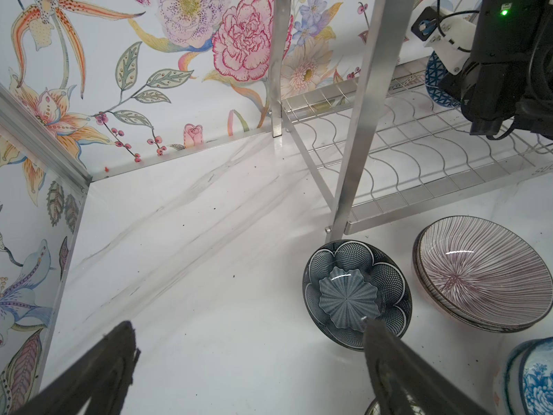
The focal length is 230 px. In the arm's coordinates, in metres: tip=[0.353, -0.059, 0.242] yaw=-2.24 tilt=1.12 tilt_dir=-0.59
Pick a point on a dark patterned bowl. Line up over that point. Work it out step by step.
Dark patterned bowl: at (355, 288)
Going straight down, the gripper lands at: (277, 371)
Offset right in the picture ~ 0.109 m
Offset up in the picture ~ 0.081 m
Picture right, in the arm's axes = (cos(yaw), sin(yaw)) = (cos(-2.24), sin(-2.24)) = (-0.620, -0.784)
Picture up, in the arm's axes = (-sin(yaw), cos(yaw)) = (0.784, -0.620)
Move = offset right * picture right + offset up * picture up = 0.109 * (-0.620, -0.784) + 0.081 * (0.784, -0.620) = (-0.004, -0.136) m
Goal = tip + move = (0.353, -0.059) + (-0.004, -0.136) = (0.349, -0.195) m
Distance to move = sqrt((-0.004)**2 + (-0.136)**2) = 0.136 m
Lined up to begin with (within 0.02 m)? 0.136 >= 0.02, so no
